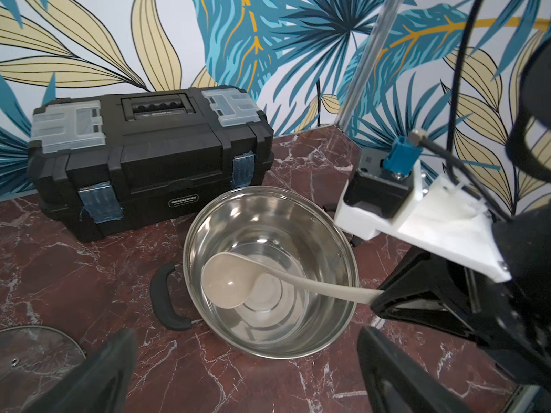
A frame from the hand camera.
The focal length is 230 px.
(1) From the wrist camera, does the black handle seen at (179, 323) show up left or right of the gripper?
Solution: Left, judging by the image.
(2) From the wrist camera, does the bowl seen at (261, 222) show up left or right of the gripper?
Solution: Right, judging by the image.
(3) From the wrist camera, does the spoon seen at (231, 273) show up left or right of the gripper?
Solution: Left, judging by the image.
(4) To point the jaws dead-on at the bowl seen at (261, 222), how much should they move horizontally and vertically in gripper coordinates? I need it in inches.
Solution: Go 1.2 inches right and 5.8 inches down.
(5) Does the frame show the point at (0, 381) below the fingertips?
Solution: Yes.
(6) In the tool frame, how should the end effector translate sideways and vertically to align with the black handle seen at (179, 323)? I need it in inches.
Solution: Move 3.1 inches left and 5.8 inches down.
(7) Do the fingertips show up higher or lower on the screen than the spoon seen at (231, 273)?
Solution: In the image, the fingertips appear lower than the spoon seen at (231, 273).
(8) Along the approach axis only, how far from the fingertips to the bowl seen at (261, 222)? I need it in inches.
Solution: It's 13.1 inches.
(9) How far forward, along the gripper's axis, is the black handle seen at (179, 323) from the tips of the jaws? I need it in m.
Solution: Estimated 0.119 metres.
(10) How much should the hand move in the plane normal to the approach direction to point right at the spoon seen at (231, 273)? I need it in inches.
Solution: Go 0.8 inches left and 6.0 inches down.
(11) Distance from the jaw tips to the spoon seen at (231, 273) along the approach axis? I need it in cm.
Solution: Looks like 20.2 centimetres.
